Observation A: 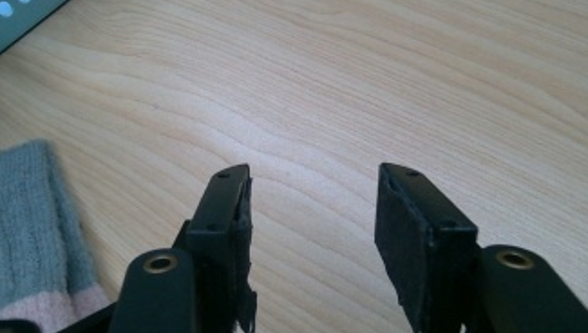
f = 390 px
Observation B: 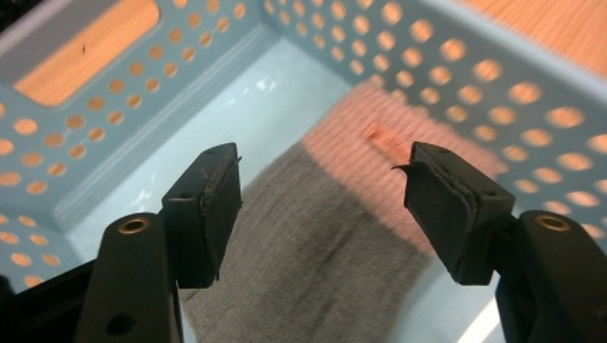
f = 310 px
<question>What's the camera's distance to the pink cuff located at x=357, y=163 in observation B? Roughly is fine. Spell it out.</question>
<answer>fourteen centimetres</answer>
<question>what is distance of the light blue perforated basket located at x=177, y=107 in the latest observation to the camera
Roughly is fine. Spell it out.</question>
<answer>twenty-one centimetres</answer>
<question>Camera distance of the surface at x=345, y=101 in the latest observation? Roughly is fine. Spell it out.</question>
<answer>sixteen centimetres</answer>
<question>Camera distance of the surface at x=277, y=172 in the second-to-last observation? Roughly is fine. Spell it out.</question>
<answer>twenty centimetres</answer>
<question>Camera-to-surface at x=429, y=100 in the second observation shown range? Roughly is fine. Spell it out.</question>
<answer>fifteen centimetres</answer>
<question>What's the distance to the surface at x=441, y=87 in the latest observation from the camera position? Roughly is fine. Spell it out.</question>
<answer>fourteen centimetres</answer>
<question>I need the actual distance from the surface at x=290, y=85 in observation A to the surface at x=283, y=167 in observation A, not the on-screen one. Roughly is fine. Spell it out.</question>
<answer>five centimetres</answer>
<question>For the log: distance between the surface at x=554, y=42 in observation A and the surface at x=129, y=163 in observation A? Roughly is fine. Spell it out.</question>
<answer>twenty-five centimetres</answer>
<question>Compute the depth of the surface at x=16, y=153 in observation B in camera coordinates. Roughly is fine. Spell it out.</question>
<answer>sixteen centimetres</answer>
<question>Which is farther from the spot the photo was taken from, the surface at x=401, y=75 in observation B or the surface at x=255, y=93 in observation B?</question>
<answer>the surface at x=255, y=93 in observation B</answer>
